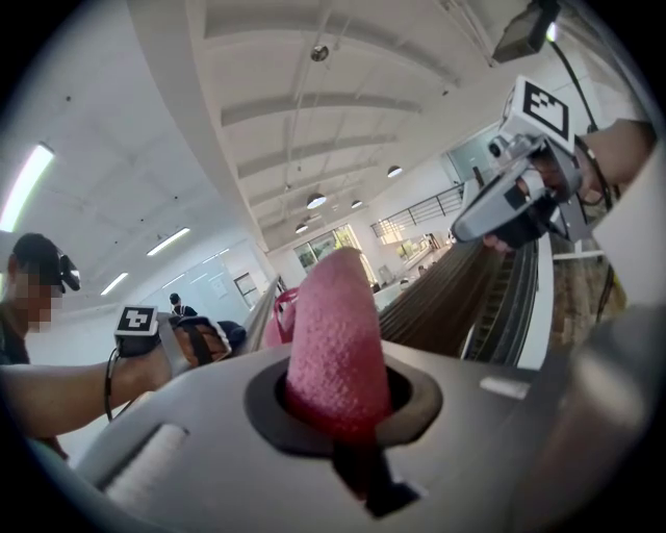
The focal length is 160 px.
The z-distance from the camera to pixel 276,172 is 12.5ft.
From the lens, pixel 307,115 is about 8.2ft away.
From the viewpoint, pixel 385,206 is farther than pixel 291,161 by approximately 12.3ft.
